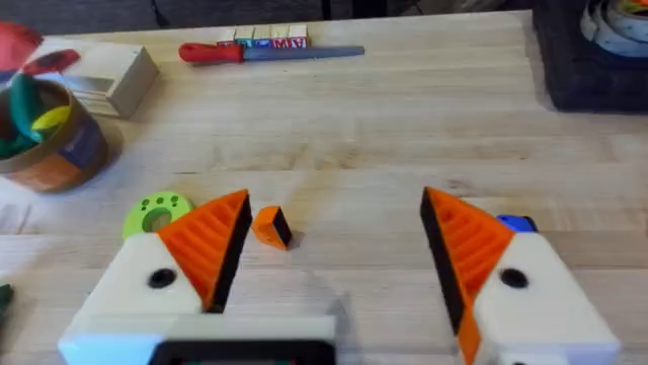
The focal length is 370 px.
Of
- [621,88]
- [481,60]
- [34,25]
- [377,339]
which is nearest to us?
[377,339]

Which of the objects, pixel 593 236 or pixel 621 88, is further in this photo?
pixel 621 88

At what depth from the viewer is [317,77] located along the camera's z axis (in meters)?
0.59

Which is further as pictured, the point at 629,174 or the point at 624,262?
the point at 629,174

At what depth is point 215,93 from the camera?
0.59 m

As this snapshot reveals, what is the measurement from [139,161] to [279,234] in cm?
27.1

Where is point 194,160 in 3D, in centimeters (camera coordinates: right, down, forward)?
(-19.1, -2.3, 52.9)

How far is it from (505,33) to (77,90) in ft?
2.25

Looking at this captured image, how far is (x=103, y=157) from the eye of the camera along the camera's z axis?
1.757 feet

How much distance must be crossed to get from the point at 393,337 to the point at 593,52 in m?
0.45

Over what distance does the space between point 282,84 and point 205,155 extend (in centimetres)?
16.8

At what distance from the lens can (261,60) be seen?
2.047 ft

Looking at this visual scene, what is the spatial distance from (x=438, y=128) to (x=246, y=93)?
30.1 centimetres

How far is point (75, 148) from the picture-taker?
1.574 feet

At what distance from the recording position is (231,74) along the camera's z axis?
0.61 metres

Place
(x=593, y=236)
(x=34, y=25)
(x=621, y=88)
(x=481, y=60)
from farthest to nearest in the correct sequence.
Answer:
(x=34, y=25)
(x=481, y=60)
(x=621, y=88)
(x=593, y=236)

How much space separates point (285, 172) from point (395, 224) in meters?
0.16

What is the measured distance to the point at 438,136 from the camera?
518 mm

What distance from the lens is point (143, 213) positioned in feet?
1.54

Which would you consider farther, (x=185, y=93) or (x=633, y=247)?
(x=185, y=93)

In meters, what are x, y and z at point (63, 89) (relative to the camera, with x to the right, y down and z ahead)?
(-0.353, -0.116, 0.492)

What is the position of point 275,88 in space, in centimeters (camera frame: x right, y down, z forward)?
(-8.4, -14.1, 59.0)

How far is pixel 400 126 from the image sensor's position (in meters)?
0.53
